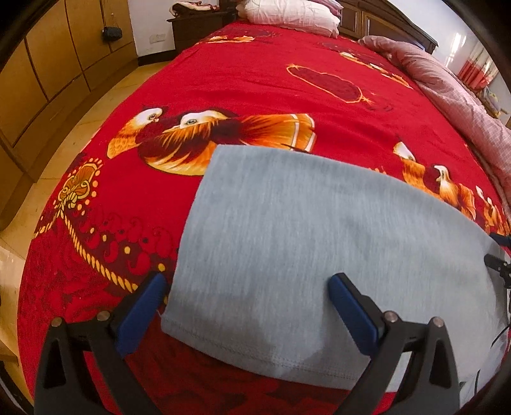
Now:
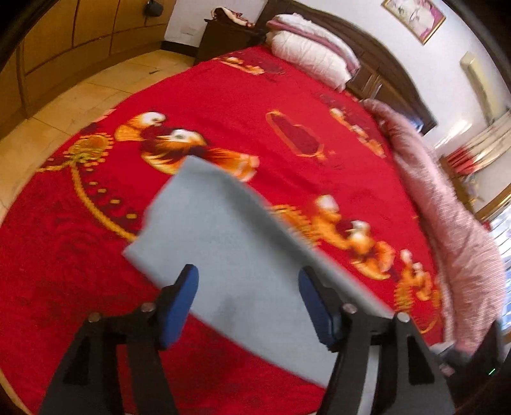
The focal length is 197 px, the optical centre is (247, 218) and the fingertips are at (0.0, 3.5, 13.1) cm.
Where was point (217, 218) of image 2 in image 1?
[303, 213]
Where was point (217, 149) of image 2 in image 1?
[252, 118]
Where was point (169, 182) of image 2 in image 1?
[201, 187]
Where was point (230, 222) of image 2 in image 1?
[327, 210]
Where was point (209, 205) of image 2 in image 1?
[281, 201]
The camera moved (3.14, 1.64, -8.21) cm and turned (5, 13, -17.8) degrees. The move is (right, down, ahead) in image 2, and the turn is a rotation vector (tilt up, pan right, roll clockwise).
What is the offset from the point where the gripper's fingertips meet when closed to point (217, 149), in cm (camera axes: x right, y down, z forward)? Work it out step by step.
Same point in image 1: (252, 118)
Lens distortion: too large to triangulate
Estimated depth ≈ 24.0 cm
Right of the camera ≈ -3.7 cm
Down from the camera ≈ -8.8 cm
From the fingertips = (right, down, depth) - fingertips = (-3.7, -8.8, 24.0) - (0.0, 3.5, 13.1) = (-3.7, -12.3, 10.9) cm
Between the fingers? no
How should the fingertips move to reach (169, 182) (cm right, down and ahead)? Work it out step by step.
Same point in image 1: (201, 187)
Lens distortion: small
Without the rotation = (201, 187) rotated by (-5, -13, 17.8) degrees = (162, 182)
Disparity in x = 162 - 169 = -7 px, too small to triangulate
Estimated depth ≈ 19.6 cm
Right of the camera ≈ -8.3 cm
Down from the camera ≈ -3.8 cm
From the fingertips = (right, down, depth) - fingertips = (-8.3, -3.8, 19.6) - (0.0, 3.5, 13.1) = (-8.3, -7.3, 6.5) cm
Between the fingers? no
